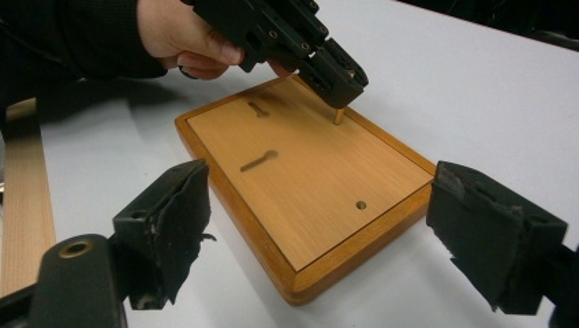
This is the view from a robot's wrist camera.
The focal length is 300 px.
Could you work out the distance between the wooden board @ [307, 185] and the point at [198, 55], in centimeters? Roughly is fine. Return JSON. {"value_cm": 13}
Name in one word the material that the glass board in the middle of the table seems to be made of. Wood.
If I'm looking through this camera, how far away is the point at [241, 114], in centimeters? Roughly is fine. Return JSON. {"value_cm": 24}
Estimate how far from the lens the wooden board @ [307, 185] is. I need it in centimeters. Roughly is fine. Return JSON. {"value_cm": 18}
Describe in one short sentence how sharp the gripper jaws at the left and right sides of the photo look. They look slightly soft and blurred.
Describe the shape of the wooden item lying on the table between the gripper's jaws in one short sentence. It is a flat rectangle with rounded corners.
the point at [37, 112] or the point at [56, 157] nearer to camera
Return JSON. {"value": "point at [56, 157]"}
